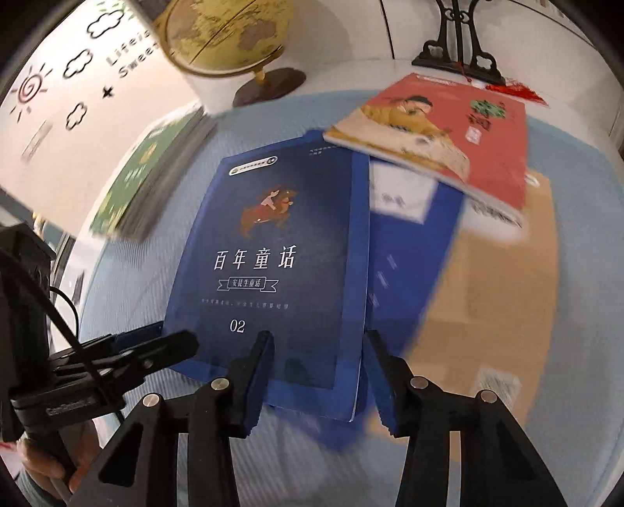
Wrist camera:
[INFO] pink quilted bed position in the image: not visible
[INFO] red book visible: 1
